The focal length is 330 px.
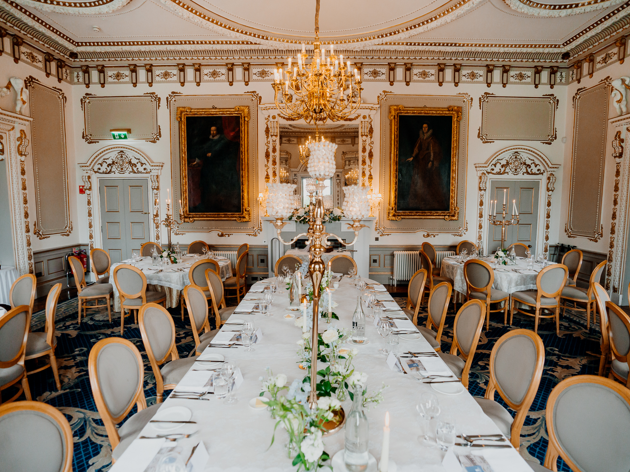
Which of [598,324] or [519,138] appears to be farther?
[519,138]

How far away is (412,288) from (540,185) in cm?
528

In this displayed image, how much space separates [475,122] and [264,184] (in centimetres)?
466

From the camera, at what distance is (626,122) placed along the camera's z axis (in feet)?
17.8

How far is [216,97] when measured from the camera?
6969 mm

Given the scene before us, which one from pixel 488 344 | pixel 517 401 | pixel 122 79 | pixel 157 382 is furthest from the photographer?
pixel 122 79

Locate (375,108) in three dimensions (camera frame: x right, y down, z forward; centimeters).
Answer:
(126, -262, 674)

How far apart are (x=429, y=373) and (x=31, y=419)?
187 cm

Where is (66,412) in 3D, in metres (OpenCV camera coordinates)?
(-2.13, 1.52, 2.89)

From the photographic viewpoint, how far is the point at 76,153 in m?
7.22

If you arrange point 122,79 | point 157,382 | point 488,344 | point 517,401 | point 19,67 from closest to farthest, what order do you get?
1. point 517,401
2. point 157,382
3. point 488,344
4. point 19,67
5. point 122,79

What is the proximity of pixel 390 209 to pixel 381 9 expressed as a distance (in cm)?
355

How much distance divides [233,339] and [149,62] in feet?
22.6

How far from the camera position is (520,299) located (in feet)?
15.4

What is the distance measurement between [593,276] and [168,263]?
632cm

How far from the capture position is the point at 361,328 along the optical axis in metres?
2.39

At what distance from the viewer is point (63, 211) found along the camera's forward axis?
6956 millimetres

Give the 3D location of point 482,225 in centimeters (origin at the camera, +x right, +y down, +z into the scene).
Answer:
(364, -22, 707)

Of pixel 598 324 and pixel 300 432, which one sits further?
pixel 598 324

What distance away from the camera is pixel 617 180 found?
18.7 feet

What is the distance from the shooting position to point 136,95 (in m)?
7.02

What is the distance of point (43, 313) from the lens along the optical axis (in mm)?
5519

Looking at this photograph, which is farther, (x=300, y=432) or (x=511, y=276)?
(x=511, y=276)
